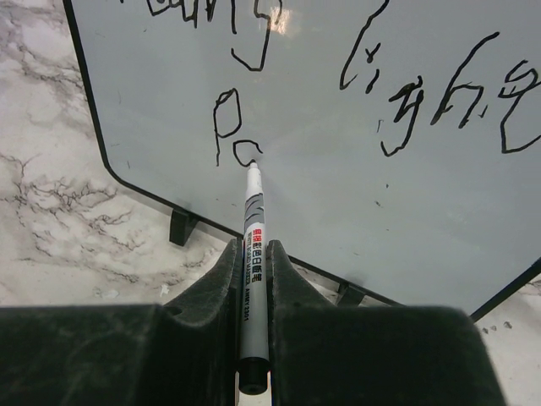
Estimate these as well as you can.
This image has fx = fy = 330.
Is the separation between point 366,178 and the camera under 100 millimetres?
no
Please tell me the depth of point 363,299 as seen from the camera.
about 252 millimetres
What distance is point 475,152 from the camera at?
about 148 millimetres
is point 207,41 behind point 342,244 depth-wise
no
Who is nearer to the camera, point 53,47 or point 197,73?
point 197,73
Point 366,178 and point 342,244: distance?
about 56 millimetres
